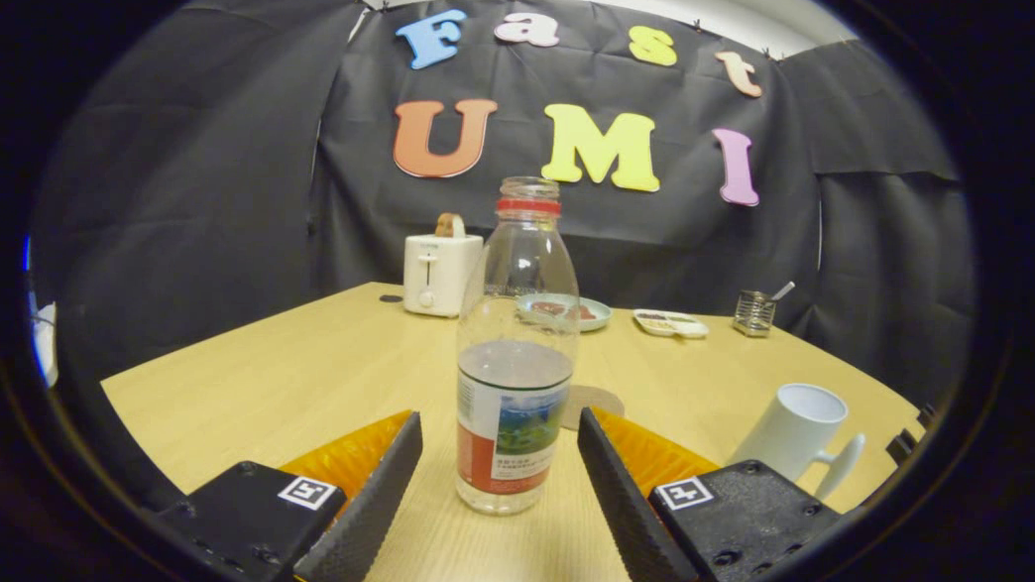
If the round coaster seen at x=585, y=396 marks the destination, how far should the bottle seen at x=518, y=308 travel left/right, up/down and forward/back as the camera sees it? 8.3 centimeters right, 11.9 centimeters down, 18.9 centimeters forward
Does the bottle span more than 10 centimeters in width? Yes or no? no
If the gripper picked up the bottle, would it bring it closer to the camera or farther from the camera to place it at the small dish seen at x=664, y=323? farther
